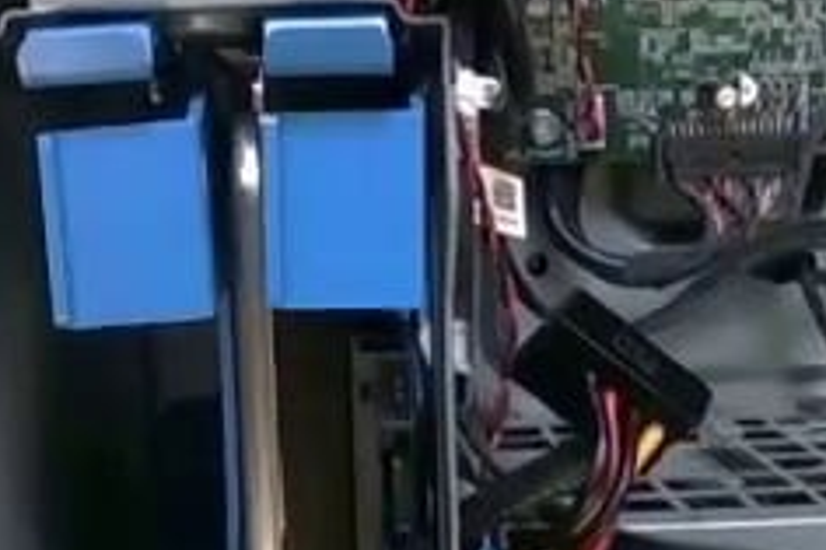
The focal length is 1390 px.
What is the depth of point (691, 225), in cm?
32.6
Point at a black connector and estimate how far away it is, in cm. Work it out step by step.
Position in the image: (586, 341)
Edges: (542, 327), (678, 436)
Size in pixels = √((678 - 542)² + (436 - 327)²) = 174 px
Actual size ≈ 2.3 cm
Depth = focal length × actual size / size in pixels = 1390 × 2.3 / 174 = 18.4 cm
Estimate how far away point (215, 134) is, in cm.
19.1
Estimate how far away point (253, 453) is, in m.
0.194
